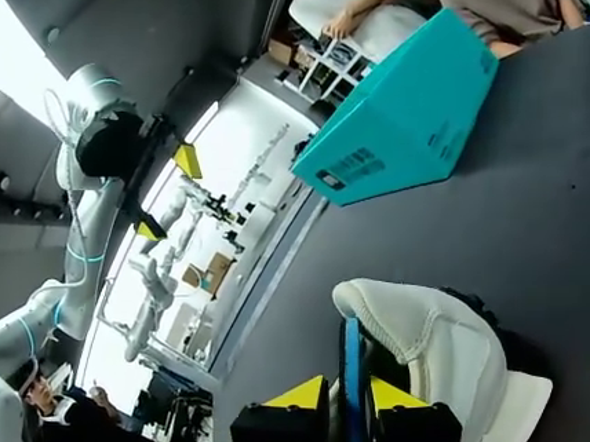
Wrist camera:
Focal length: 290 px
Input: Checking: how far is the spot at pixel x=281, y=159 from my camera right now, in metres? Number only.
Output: 4.781
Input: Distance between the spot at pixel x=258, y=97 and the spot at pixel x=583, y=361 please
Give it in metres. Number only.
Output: 5.436
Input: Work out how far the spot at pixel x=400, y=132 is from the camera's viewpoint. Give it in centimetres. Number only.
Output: 30.5
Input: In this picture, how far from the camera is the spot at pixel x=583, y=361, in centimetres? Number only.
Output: 7.9
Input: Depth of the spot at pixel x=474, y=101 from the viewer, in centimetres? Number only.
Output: 33.7
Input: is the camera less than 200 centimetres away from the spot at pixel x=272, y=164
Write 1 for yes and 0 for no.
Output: 0
